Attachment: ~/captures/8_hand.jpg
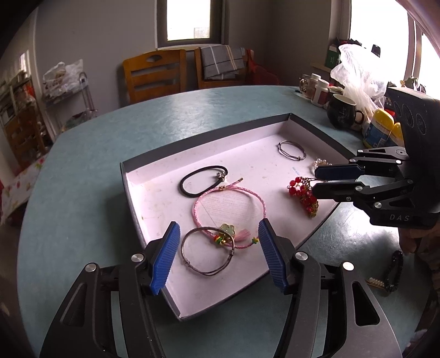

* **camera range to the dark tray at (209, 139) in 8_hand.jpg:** 221 millimeters.
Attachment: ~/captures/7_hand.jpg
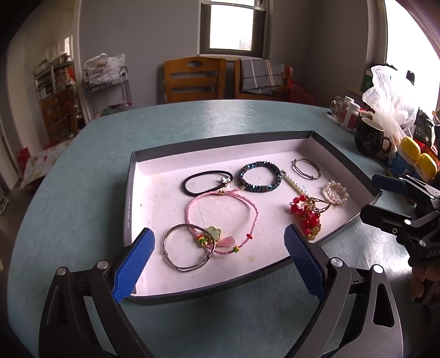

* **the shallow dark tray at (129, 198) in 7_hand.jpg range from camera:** 142 millimeters.
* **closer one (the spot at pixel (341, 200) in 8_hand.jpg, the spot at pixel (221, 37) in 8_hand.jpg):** The spot at pixel (341, 200) in 8_hand.jpg.
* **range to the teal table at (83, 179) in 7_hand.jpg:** 210 millimeters.
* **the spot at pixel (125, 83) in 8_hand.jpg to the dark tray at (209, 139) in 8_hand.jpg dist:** 1112 millimeters.
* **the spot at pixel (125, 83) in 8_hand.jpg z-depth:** 889 millimeters.
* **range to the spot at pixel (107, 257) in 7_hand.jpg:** 128 millimeters.
